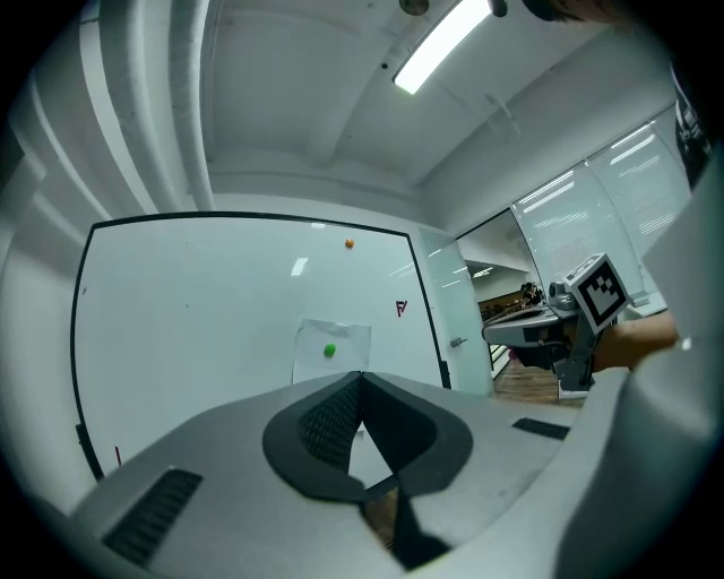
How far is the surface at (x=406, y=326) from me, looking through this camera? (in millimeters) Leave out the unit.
599
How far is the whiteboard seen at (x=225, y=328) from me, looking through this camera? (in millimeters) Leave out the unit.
329
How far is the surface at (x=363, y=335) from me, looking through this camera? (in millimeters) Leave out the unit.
504
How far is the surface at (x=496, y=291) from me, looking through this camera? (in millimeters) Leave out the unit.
2515
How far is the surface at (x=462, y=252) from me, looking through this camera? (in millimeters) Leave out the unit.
2550
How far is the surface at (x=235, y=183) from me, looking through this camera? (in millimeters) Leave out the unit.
1188
